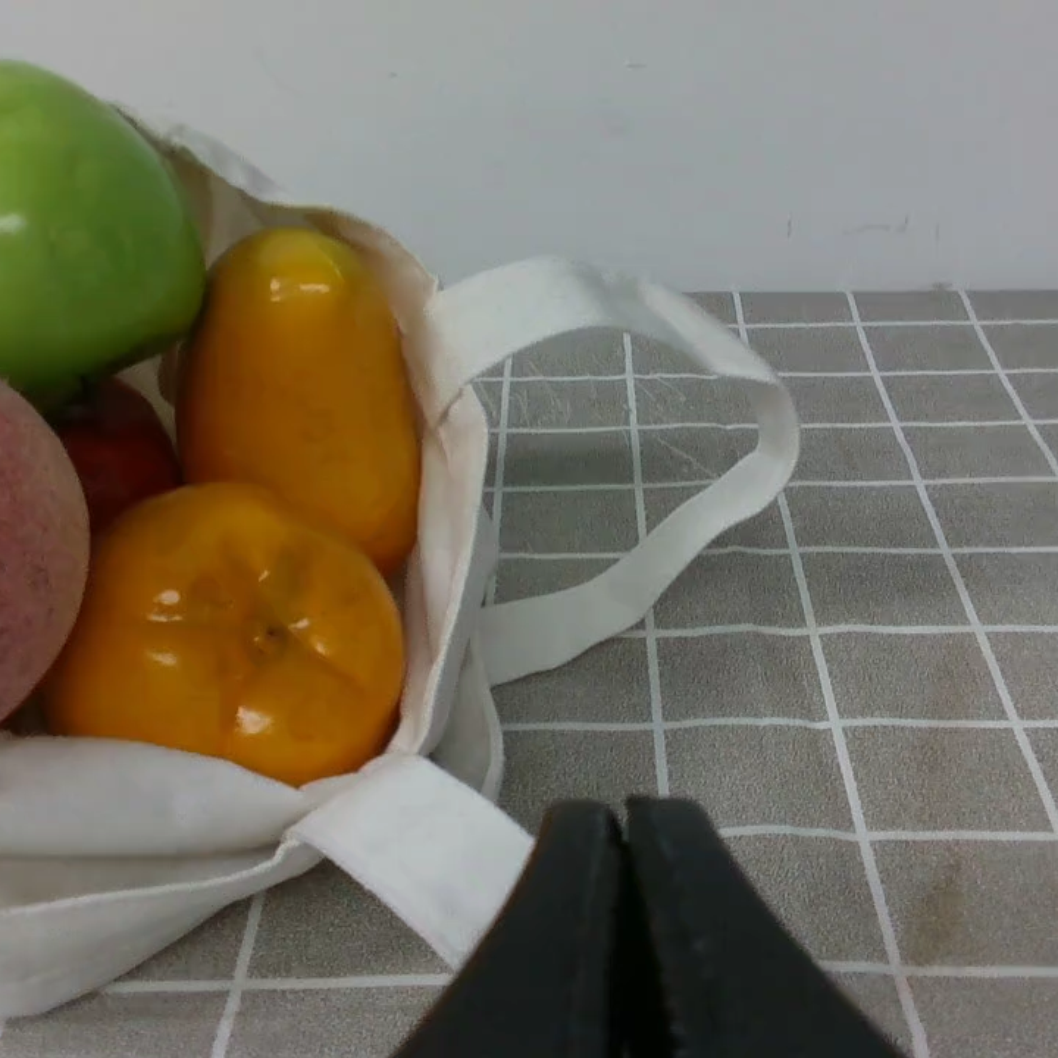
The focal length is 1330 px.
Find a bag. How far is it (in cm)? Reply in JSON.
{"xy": [52, 867], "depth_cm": 26.7}
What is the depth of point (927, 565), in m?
0.43
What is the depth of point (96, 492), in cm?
31.1
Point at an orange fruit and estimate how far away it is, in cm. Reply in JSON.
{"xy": [229, 631], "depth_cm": 28.1}
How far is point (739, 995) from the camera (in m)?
0.08
